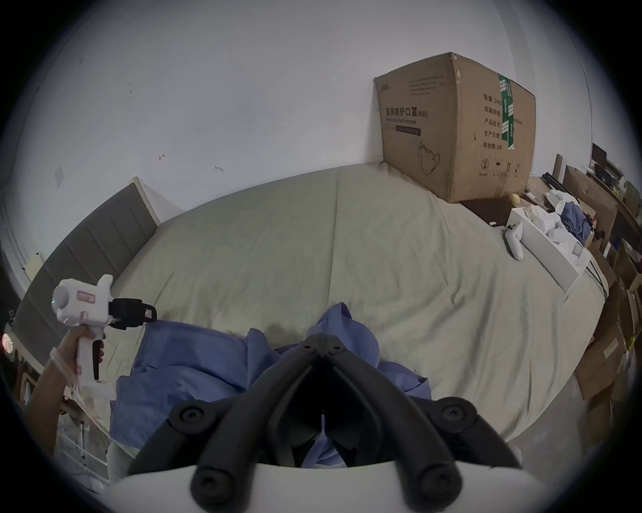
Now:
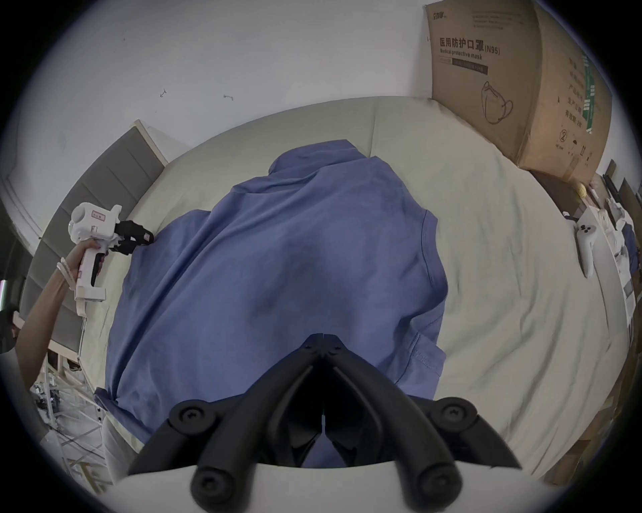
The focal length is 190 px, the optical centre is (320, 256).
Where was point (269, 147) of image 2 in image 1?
[260, 215]
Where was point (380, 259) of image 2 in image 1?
[347, 280]
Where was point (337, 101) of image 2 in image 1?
[307, 173]
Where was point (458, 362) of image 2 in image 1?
[408, 326]
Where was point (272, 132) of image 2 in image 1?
[259, 203]
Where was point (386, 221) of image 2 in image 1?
[349, 259]
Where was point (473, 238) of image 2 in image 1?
[407, 259]
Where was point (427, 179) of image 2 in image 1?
[375, 229]
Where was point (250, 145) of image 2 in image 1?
[243, 213]
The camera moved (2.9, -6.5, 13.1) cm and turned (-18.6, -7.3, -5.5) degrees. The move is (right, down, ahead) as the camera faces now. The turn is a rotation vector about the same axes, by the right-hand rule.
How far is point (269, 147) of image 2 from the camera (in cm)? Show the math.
Match in image 1: (260, 215)
Lens distortion: too large to triangulate
Estimated depth ≈ 44.3 cm
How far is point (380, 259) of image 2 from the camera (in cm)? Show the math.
Match in image 1: (347, 280)
Lens distortion: small
Corrected for the turn = (347, 280) rotated by (18.6, 7.3, 5.5) degrees = (373, 221)
Shift in y = 221 - 259 = -38 px
Pixels from centre = 221 - 256 = -35 px
Depth = (focal length × move down - pixels from centre × move ahead) / shift = (190 × (-6.5) - (-35) × 13.1) / (-38) = (-1235 - (-458.5)) / (-38) = -776.5 / (-38) = 20.4 cm
